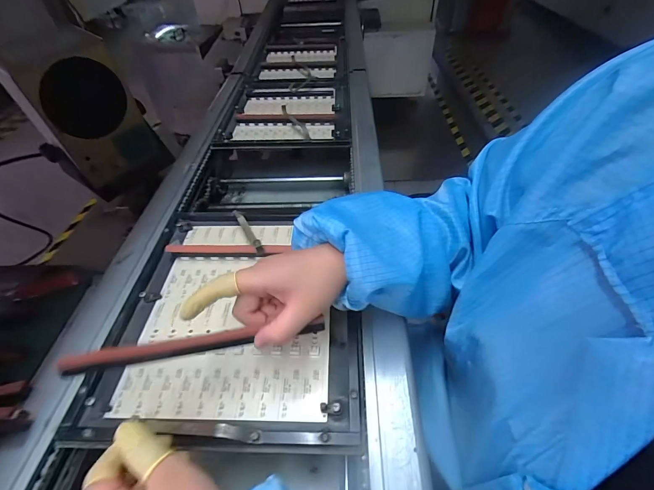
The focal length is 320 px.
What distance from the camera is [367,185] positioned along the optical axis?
0.579 metres

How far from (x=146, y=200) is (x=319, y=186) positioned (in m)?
0.342

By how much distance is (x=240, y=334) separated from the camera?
27.9cm

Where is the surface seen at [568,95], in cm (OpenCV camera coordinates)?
(18.0, -11.2, 24.1)

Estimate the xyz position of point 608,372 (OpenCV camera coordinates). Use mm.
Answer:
(146, 66, 167)

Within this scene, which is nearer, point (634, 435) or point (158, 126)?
point (634, 435)

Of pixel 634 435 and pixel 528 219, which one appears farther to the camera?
pixel 528 219

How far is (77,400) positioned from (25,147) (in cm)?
52.5

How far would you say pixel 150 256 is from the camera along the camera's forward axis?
0.437 m

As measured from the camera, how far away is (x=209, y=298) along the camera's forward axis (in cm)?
26.8

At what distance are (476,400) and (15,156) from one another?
812mm

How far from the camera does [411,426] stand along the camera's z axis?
0.281m

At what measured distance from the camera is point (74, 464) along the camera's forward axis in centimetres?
31.3

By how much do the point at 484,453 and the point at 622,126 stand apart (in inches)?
9.93

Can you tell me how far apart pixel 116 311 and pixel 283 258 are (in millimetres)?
249

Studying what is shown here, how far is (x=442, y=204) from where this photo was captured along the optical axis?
342 mm

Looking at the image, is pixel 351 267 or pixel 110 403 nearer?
pixel 351 267

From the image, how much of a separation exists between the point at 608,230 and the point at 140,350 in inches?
13.06

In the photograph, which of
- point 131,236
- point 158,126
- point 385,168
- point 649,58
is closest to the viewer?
point 649,58

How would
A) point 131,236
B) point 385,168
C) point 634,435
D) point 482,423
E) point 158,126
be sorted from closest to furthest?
point 634,435 → point 482,423 → point 131,236 → point 158,126 → point 385,168

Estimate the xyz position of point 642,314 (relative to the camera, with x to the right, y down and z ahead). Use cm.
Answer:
(15.7, 3.5, 16.1)

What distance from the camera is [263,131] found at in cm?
67.0

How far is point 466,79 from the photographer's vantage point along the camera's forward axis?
2.369m
